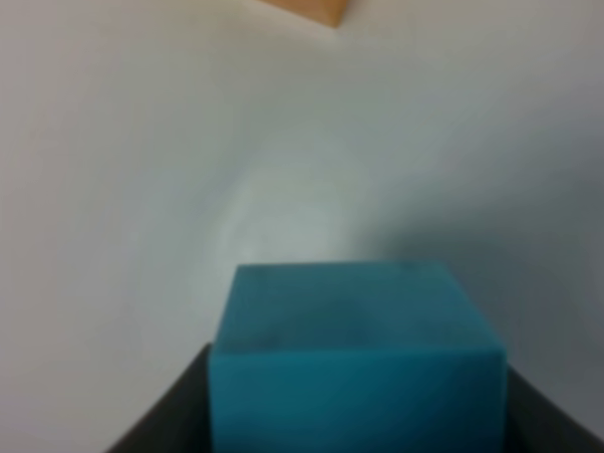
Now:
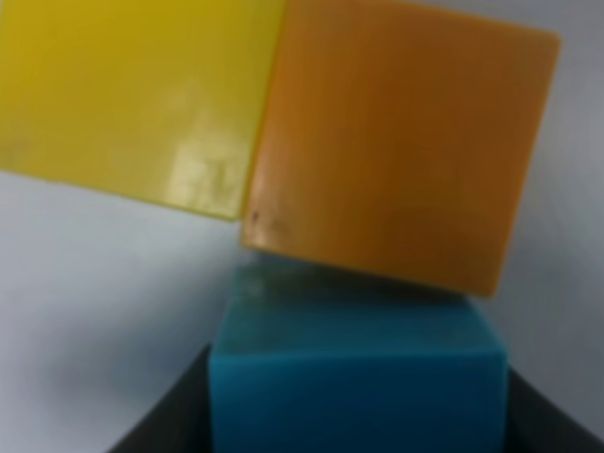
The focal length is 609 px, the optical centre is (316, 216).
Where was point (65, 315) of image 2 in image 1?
[133, 45]
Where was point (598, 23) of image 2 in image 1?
out of view
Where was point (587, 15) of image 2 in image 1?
out of view
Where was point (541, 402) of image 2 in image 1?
on the gripper
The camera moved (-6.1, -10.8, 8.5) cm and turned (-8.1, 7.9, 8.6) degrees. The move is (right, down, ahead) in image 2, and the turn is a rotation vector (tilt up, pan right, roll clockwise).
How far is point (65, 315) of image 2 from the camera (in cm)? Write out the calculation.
In image 1: (133, 45)
Lens distortion: small
Corrected for the turn = (133, 45) rotated by (8.1, -7.9, -8.6) degrees = (-9, -25)
Parallax in y = -25 - 315 = -340 px
Pixels from centre = -25 - 216 = -241 px
Depth = (focal length × move down - pixels from centre × move ahead) / parallax = (609 × (-10.8) - (-241) × 8.5) / (-340) = (-6577.2 - (-2048.5)) / (-340) = -4528.7 / (-340) = 13.3 cm
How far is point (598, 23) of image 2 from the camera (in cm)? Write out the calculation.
In image 1: out of view, so can't triangulate
Depth by eye ≈ 12.6 cm
